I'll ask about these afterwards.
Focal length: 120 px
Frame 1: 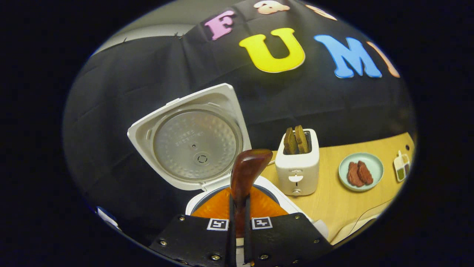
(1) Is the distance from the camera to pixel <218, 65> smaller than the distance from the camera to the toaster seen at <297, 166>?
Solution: no
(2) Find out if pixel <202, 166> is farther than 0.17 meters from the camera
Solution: yes
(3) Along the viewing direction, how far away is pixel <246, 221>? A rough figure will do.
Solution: 0.07 meters
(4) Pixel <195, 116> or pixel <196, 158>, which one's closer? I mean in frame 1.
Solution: pixel <195, 116>
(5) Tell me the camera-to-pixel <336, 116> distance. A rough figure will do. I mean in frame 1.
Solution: 0.43 meters
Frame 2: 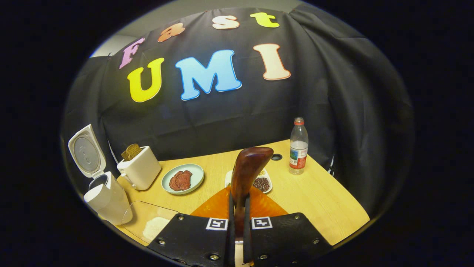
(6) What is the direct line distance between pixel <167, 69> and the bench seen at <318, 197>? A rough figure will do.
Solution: 0.99 meters
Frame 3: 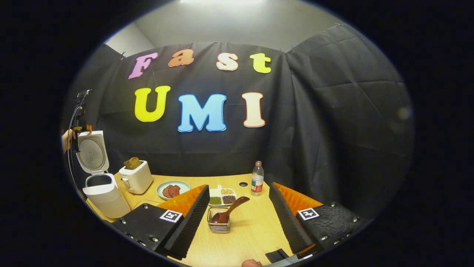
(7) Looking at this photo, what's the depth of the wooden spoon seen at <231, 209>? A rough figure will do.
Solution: 0.31 meters
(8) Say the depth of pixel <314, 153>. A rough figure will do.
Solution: 0.66 meters
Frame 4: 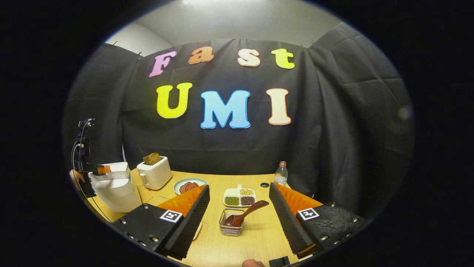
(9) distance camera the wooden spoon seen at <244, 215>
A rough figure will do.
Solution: 0.29 meters
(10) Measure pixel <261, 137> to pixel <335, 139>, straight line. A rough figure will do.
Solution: 0.51 meters
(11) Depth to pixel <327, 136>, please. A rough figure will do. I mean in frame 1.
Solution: 0.50 meters
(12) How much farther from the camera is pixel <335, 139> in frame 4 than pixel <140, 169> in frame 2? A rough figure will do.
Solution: 0.19 meters
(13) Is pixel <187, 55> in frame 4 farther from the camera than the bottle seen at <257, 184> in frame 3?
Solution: yes
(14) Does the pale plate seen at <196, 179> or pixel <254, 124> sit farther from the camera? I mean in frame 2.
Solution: pixel <254, 124>
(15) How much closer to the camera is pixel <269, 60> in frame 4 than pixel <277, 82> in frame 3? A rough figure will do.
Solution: 0.14 meters
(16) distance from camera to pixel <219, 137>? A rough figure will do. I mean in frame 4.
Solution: 0.82 meters
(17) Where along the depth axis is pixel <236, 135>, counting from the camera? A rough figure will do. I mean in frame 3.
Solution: 0.87 meters
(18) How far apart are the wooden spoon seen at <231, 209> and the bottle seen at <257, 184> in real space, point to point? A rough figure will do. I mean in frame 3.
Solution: 0.25 meters
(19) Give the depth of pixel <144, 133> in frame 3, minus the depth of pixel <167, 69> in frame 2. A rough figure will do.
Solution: 0.17 meters
